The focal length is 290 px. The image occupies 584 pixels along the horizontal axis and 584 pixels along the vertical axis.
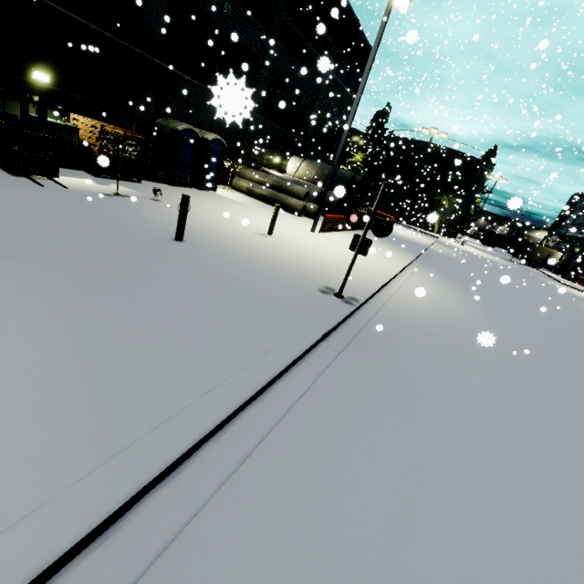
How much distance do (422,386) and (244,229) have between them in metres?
7.91

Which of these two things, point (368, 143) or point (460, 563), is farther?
point (368, 143)

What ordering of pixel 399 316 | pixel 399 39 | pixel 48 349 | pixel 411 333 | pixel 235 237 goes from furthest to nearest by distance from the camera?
pixel 399 39 > pixel 235 237 > pixel 399 316 > pixel 411 333 > pixel 48 349

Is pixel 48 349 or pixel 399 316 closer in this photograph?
pixel 48 349

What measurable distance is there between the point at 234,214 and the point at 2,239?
908cm

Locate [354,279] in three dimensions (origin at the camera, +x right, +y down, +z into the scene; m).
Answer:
(1.99, -0.39, 9.30)

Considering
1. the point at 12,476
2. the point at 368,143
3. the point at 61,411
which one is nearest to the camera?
the point at 12,476

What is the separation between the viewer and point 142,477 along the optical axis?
7.59 feet

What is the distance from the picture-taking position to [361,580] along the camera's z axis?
7.88 feet

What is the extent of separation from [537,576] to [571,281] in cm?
5924

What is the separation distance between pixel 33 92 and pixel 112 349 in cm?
1312

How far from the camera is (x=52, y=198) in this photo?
7.92 meters

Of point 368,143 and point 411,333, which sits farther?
point 368,143

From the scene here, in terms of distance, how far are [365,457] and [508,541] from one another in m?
1.62

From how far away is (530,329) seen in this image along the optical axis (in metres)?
11.6

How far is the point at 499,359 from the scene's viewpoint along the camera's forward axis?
7758mm

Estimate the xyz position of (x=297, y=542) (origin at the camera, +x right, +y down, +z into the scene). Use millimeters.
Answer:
(43, 2151, 2508)

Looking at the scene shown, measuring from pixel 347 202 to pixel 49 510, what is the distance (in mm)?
26289

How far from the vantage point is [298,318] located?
5.65 meters

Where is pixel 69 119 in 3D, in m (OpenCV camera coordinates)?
(-9.12, -7.10, 11.98)

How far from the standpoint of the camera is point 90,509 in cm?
203

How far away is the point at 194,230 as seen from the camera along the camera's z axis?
877 cm

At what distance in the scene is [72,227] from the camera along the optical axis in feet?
21.7
